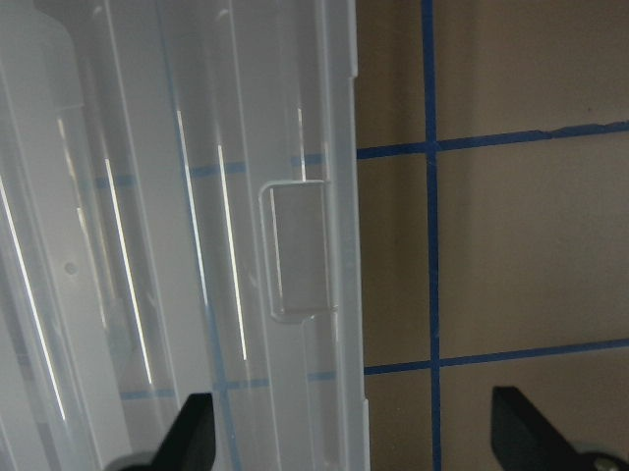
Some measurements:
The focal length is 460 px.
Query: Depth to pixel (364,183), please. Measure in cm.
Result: about 44.2 cm
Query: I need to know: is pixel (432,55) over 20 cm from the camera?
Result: yes
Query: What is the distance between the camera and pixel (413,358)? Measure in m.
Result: about 0.502 m
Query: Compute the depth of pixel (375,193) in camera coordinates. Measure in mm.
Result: about 446 mm
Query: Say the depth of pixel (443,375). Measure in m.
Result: about 0.510 m
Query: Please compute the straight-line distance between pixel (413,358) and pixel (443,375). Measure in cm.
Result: about 4.2 cm
